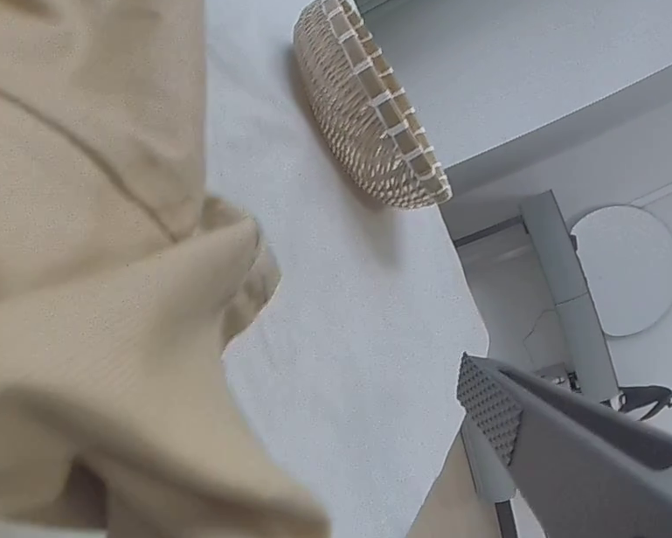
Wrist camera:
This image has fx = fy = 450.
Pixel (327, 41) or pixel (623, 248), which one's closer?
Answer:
Pixel (327, 41).
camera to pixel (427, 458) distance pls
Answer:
0.48 m.
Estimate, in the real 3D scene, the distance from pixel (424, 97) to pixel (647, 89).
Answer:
1.02 m.
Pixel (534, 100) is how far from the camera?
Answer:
1.70 m.
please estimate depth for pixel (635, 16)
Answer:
1.51 m.
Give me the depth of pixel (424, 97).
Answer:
1.82 m.
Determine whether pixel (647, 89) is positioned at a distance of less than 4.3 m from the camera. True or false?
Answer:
True.
